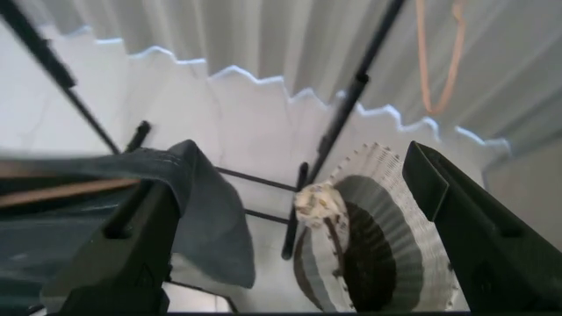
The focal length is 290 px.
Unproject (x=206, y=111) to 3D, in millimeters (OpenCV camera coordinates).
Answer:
(-327, -218, 1301)

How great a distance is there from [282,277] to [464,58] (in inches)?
40.67

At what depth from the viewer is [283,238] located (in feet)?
3.56

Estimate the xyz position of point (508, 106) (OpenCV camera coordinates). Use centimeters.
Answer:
(94.7, -21.4, 115.6)

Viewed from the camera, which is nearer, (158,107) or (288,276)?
(288,276)

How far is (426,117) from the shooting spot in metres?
1.34

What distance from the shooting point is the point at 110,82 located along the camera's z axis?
4.282ft

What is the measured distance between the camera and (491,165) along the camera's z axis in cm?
129.7

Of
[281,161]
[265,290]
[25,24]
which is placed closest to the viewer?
[25,24]

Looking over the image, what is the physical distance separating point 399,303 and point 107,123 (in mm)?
1283

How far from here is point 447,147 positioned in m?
1.35

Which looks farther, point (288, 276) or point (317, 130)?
point (317, 130)

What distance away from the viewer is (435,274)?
0.72 metres

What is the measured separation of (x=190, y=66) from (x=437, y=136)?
1246 mm

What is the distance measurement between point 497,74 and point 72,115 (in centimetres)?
169.6

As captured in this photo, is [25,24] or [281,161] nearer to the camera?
[25,24]

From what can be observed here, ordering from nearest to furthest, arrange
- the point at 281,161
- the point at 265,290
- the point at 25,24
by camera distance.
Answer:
the point at 25,24 < the point at 265,290 < the point at 281,161

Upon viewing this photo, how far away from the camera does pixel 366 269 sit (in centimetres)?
102.1

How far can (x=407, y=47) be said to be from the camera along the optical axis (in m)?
1.05

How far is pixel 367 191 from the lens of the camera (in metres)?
0.96

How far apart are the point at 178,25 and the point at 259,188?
79.7 centimetres

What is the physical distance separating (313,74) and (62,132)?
108.7 centimetres

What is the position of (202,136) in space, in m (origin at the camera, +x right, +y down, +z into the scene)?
(-0.330, -0.097, 1.239)
